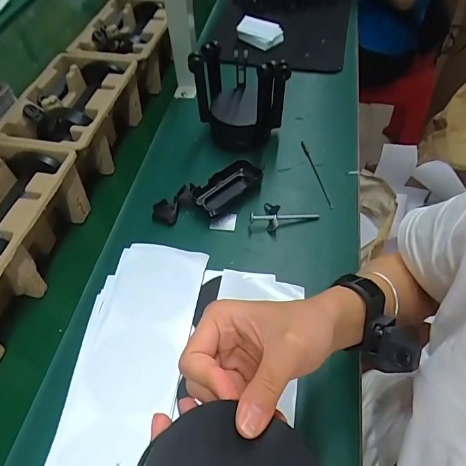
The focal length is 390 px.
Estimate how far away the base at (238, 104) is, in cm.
62.8
